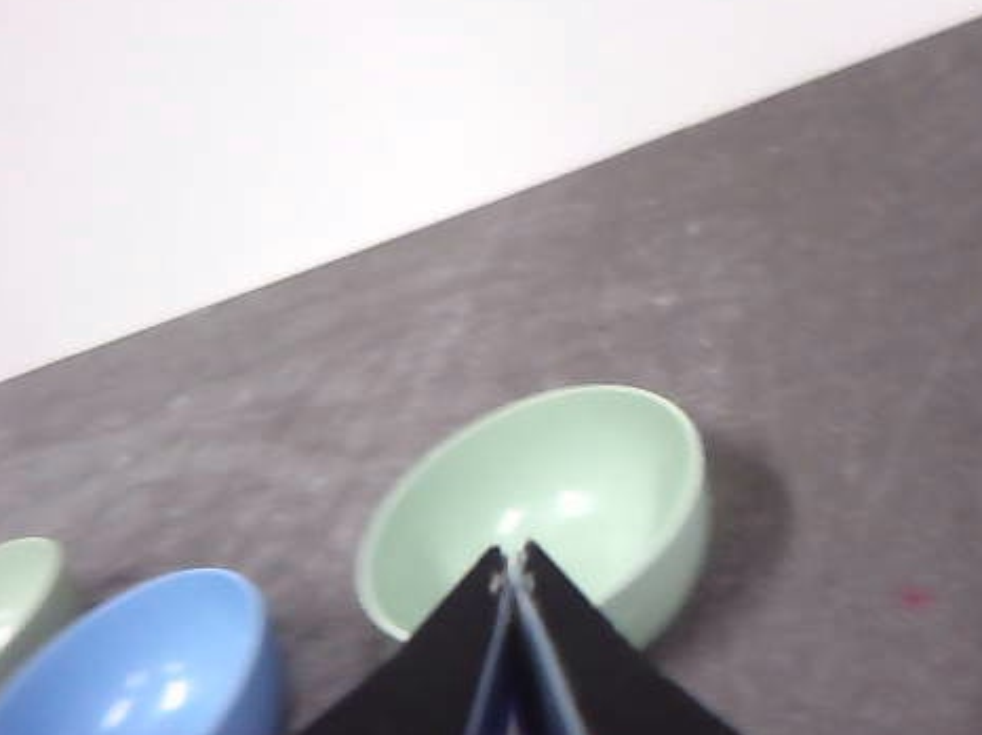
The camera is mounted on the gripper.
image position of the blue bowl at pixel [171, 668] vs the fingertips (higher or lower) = Lower.
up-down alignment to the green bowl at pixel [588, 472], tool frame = Down: 4.2 inches.
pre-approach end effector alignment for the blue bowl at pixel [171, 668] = Left: 6.0 inches, down: 7.8 inches.
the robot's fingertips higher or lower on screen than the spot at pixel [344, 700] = Higher.
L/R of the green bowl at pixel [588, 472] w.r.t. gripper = Right.
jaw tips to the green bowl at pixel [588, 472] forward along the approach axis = 9.7 inches.
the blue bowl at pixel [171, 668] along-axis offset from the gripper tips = 9.3 inches.
